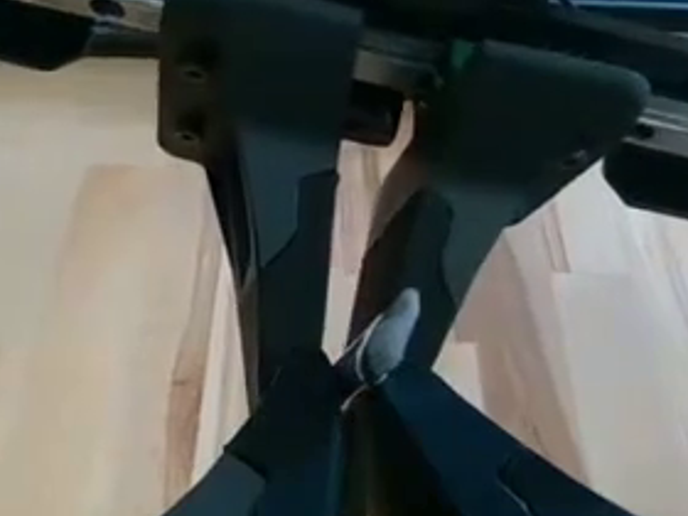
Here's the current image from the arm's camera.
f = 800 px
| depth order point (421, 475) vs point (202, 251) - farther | Point (202, 251). |
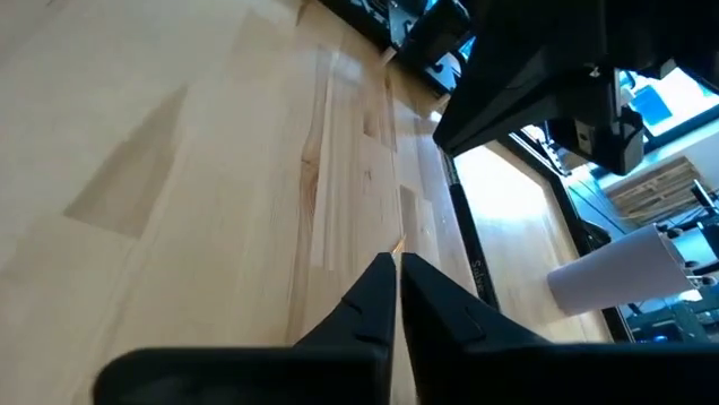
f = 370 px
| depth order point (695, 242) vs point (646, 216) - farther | Point (646, 216). |
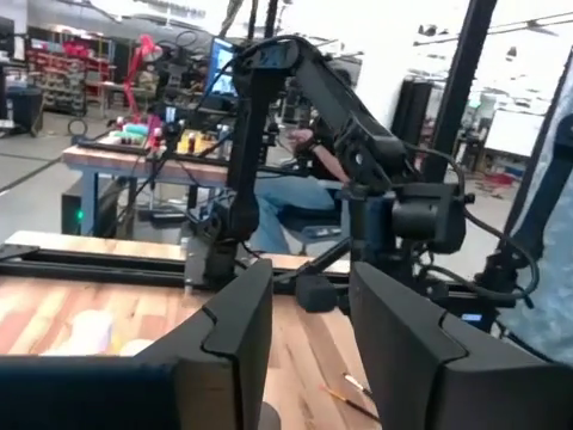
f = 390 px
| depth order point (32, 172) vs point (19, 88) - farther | Point (19, 88). |
